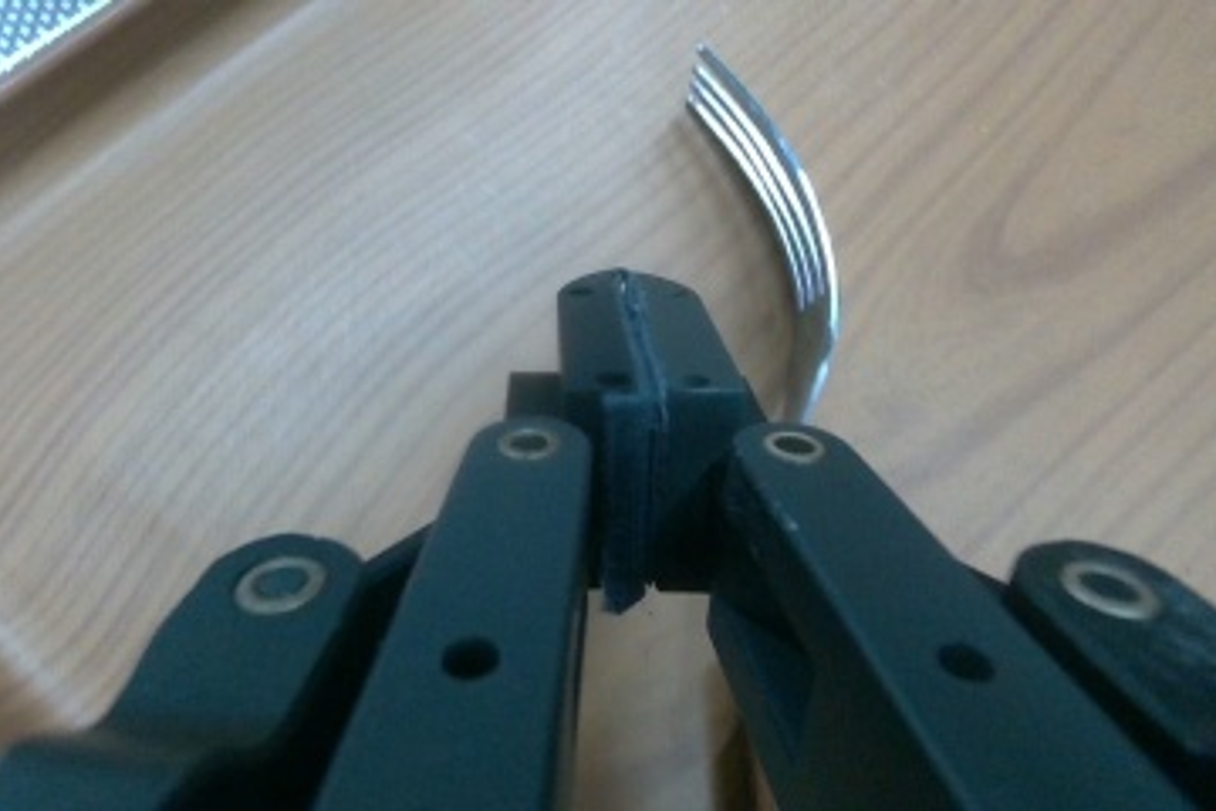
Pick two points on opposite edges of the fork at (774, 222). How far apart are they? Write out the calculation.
Real size: about 6.0 cm
Opposite edges: (725, 66), (826, 384)
Size in pixels = sqrt((826 - 725)^2 + (384 - 66)^2) = 334 px
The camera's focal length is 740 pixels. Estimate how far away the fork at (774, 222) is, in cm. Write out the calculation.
Distance = focal length * real size / size in pixels = 740 * 6.0 / 334 = 13.3 cm
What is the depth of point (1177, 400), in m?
0.14
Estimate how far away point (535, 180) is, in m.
0.12
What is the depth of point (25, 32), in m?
0.11
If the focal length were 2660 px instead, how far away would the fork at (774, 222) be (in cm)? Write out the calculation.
Distance = focal length * real size / size in pixels = 2660 * 6.0 / 334 = 47.8 cm
